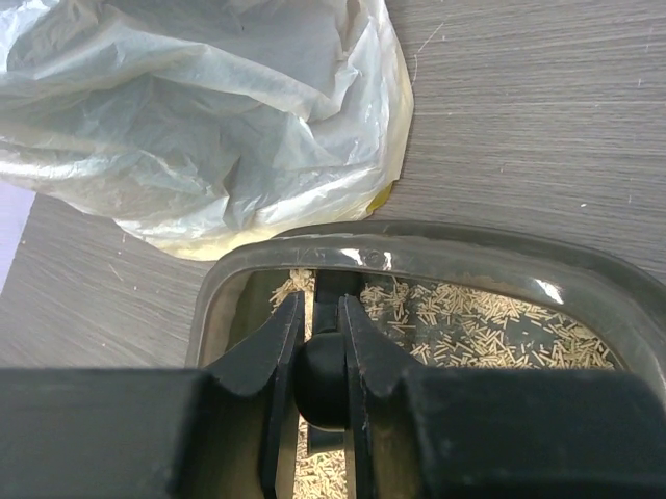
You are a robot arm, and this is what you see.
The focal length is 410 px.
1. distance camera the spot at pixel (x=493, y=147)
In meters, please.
about 0.275m
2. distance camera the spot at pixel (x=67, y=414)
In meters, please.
about 0.032m
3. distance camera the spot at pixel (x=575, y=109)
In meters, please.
about 0.254m
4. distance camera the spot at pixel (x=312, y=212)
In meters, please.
about 0.306m
